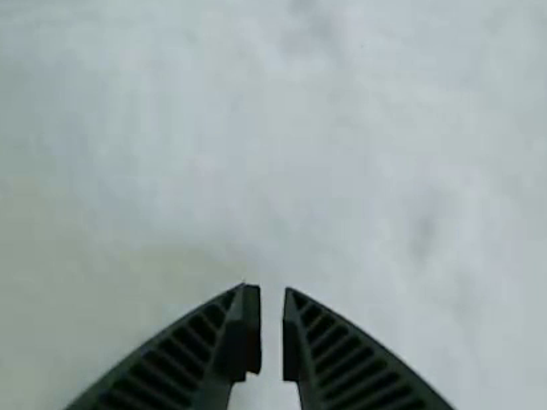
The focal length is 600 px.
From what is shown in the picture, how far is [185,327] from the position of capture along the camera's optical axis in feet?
0.376

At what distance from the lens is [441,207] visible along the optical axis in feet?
0.471

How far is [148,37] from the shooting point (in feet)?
0.522

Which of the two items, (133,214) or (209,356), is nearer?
(209,356)

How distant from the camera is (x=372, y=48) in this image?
0.151 metres

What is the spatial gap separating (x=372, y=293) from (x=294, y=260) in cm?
2.1

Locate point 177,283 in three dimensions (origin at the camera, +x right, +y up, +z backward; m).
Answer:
(-0.024, -0.019, -0.149)

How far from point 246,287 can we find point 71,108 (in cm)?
7.1

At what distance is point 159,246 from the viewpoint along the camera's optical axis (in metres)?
0.151

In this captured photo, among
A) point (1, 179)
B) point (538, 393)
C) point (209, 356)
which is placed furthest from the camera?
point (1, 179)

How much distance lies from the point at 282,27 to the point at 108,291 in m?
0.080

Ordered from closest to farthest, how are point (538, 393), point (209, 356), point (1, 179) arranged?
point (209, 356) → point (538, 393) → point (1, 179)

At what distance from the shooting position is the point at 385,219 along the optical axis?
145 mm

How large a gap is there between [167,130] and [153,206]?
0.78 inches

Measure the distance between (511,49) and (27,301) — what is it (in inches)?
5.35

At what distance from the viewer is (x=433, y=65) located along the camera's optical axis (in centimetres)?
14.9

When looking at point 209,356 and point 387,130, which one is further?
point 387,130

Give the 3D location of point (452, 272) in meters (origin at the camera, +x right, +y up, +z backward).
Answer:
(0.042, -0.016, -0.141)

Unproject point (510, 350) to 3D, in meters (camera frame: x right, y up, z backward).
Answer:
(0.055, -0.034, -0.137)

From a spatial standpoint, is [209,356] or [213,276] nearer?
[209,356]

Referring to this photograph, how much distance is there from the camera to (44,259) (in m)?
0.154

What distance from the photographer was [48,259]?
0.503 ft

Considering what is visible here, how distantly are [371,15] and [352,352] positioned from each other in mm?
88
